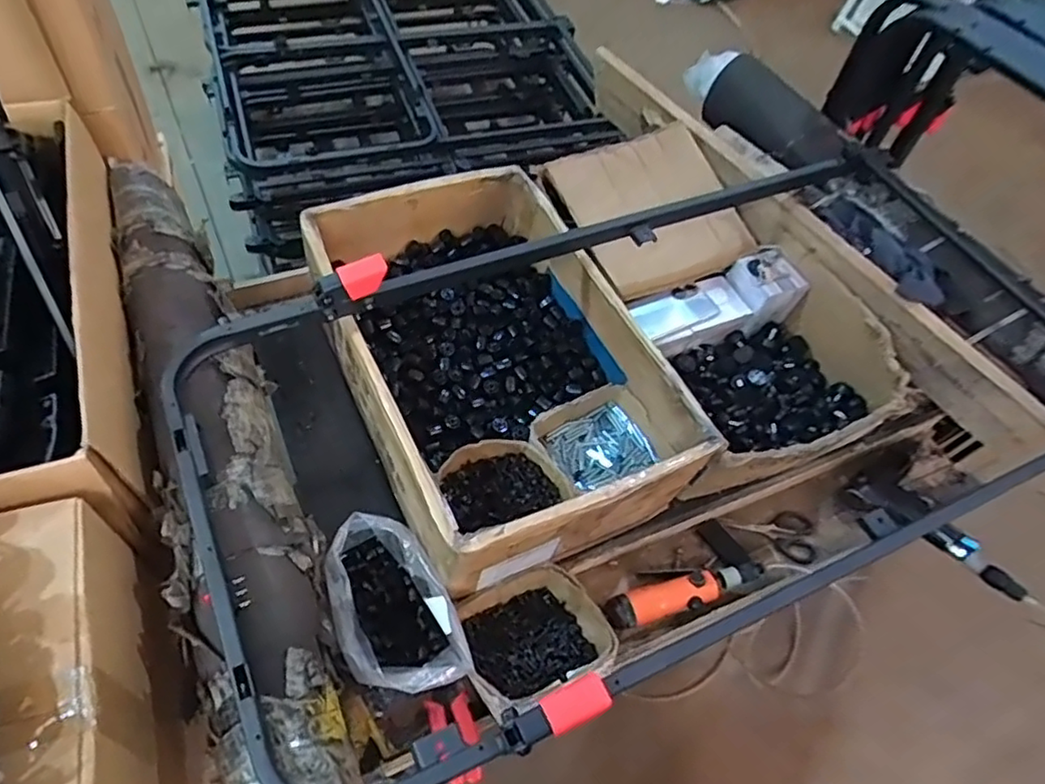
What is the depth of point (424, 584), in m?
0.658
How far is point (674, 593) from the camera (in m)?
0.799
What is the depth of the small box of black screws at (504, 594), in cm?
73.3
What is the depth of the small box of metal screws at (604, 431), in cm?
85.0
